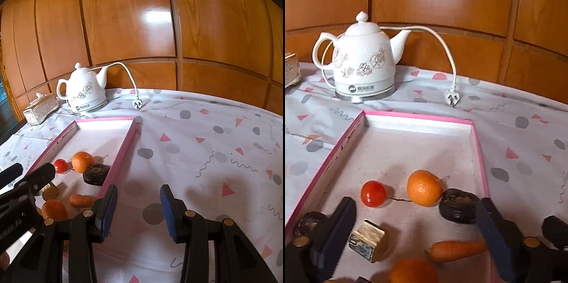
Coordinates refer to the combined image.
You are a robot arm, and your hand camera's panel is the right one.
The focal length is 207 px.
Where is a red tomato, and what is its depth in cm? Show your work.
Pixel: (373, 194)
Edge pixels: (362, 185), (384, 204)
Size in pixels = sqrt((384 - 362)^2 + (204 - 185)^2) = 29 px
Actual size ≈ 3.0 cm
Depth = focal length * actual size / size in pixels = 207 * 3.0 / 29 = 21.4 cm
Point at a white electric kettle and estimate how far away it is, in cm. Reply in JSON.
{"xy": [364, 61], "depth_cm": 38.9}
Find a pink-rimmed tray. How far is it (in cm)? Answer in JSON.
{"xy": [475, 146], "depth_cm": 27.5}
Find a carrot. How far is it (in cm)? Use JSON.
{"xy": [456, 250], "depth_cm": 16.1}
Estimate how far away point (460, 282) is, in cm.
15.2
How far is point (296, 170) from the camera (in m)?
0.26
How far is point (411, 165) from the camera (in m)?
0.28
